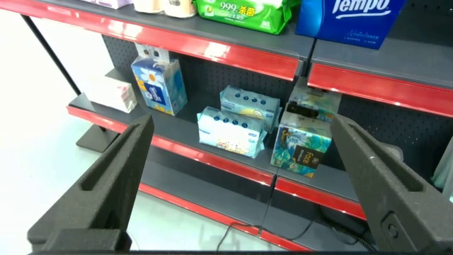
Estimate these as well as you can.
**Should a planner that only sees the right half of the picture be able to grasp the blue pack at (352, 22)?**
yes

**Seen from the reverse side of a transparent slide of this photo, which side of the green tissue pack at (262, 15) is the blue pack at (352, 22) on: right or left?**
left

